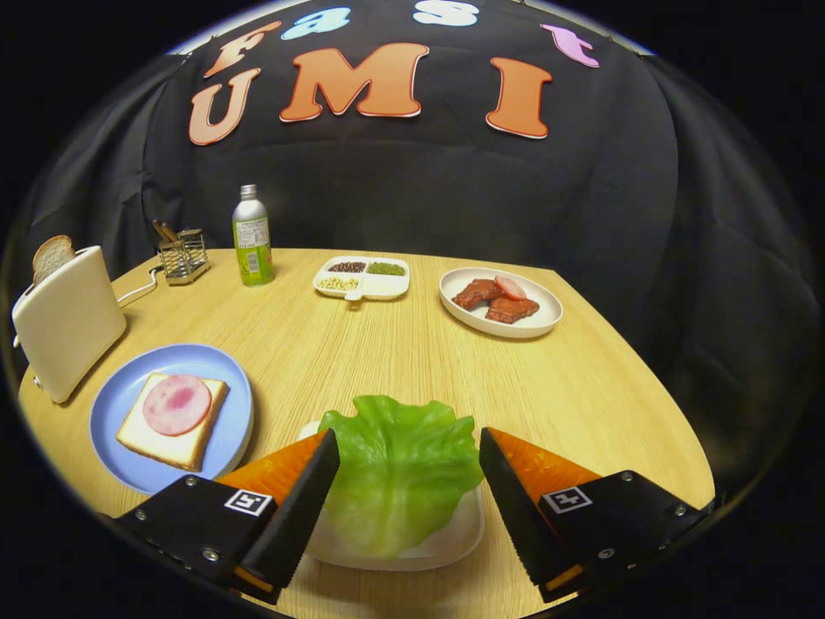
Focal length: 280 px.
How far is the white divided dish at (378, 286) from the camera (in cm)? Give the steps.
Actual size: about 16.6 cm
Edges: (313, 278), (409, 278)
Apparent size = 409 - 313 = 96 px
Depth = focal length * actual size / apparent size = 280 * 16.6 / 96 = 48.4 cm
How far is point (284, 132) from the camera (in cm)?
50.7
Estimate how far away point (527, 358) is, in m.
0.33
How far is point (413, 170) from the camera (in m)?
0.57
